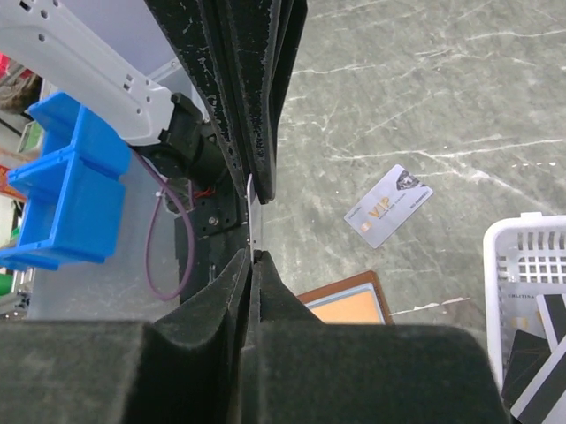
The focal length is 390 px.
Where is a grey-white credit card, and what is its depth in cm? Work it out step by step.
Location: (389, 203)
Edges: (359, 233), (415, 178)
Apparent span = √((415 − 359)² + (233 − 178)²) = 78 px
Real span ≈ 8.4 cm
Depth = focal length × real span / apparent span = 390 × 8.4 / 78 = 42.0 cm
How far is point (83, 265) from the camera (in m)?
0.670
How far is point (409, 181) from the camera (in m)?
0.414
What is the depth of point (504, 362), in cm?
29.3
